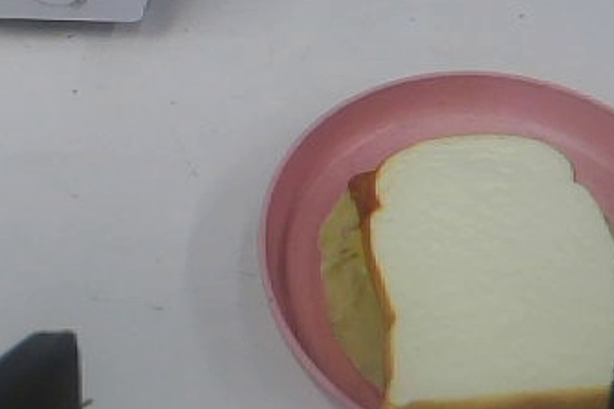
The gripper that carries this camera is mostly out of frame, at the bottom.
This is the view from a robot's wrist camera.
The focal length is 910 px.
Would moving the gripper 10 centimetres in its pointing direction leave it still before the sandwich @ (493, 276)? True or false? true
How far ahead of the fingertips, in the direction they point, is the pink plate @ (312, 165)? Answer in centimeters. 31.3 centimetres
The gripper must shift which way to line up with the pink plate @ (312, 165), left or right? left
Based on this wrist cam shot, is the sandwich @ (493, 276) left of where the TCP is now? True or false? false
